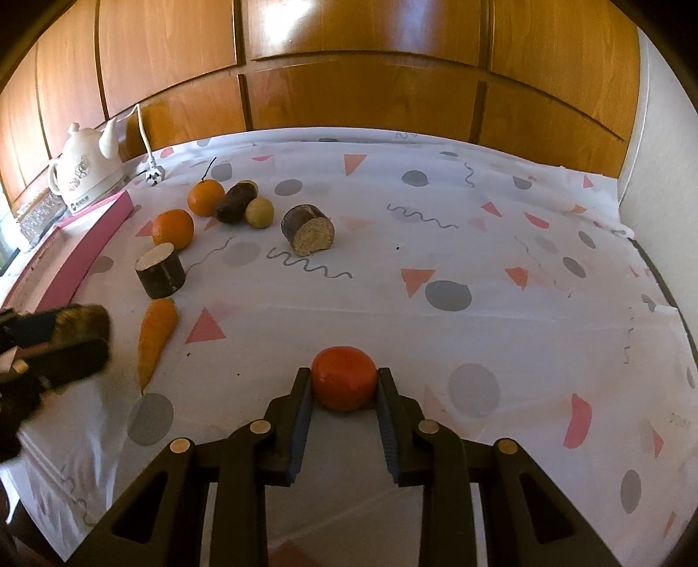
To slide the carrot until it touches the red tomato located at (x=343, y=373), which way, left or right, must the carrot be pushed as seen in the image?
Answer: right
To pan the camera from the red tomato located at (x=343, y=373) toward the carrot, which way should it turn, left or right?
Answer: left
